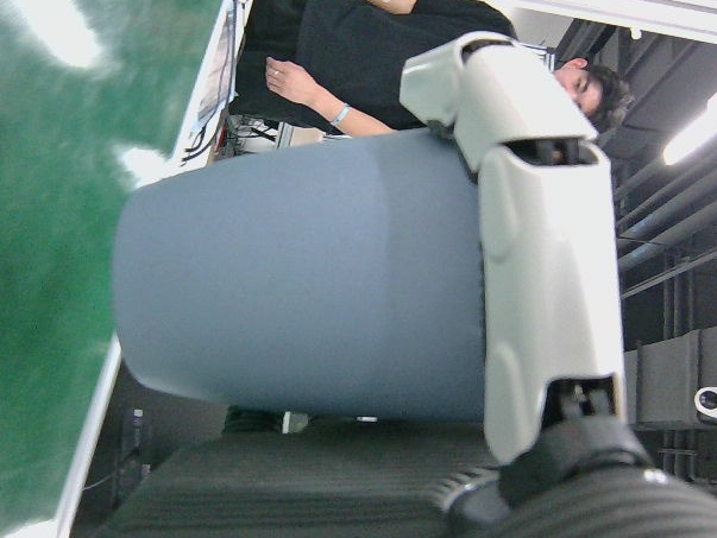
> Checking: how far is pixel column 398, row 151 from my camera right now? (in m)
Around 0.135m.
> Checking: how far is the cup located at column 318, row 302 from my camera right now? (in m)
Around 0.125m.
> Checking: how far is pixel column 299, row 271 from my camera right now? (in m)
Around 0.126m.
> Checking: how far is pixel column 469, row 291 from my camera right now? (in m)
Around 0.107m.
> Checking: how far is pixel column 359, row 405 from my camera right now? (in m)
Around 0.134m.
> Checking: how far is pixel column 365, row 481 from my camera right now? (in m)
Around 0.090m.
